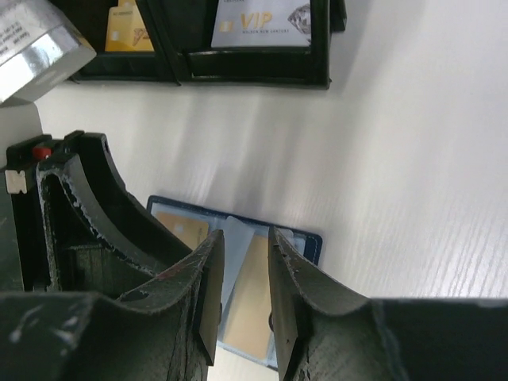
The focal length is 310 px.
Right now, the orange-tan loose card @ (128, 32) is 255 mm from the gripper tips.
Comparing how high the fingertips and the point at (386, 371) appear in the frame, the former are higher.
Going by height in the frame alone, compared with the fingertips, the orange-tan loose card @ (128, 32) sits higher.
